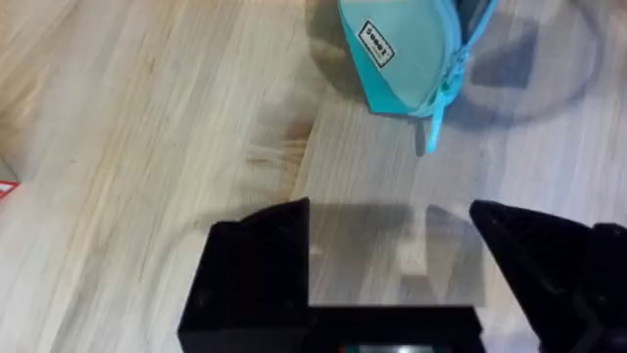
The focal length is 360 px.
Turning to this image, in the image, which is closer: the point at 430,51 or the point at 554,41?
the point at 430,51

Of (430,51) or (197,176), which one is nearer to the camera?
(430,51)

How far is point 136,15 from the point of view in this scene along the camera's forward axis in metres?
0.311

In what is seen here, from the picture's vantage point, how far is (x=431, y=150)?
27.0 centimetres

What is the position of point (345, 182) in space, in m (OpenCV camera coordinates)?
(0.028, 0.002, 0.287)

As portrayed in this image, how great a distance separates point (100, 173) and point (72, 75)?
8.9 cm

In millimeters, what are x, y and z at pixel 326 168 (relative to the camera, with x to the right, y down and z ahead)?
(13, -10, 289)

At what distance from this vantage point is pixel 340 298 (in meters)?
0.274

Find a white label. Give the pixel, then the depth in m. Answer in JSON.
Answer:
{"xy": [377, 41], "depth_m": 0.261}

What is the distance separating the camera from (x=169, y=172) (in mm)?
289

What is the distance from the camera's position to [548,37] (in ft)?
1.004

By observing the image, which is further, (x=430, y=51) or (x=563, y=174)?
(x=563, y=174)

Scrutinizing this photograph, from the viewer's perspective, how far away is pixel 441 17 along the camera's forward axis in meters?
0.224

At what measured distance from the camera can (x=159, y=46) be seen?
30.6cm

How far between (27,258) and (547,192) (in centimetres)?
41.4

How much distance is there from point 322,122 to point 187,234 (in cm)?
14.1

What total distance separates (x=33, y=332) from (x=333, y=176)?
25.8 centimetres

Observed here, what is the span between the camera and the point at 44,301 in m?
0.274
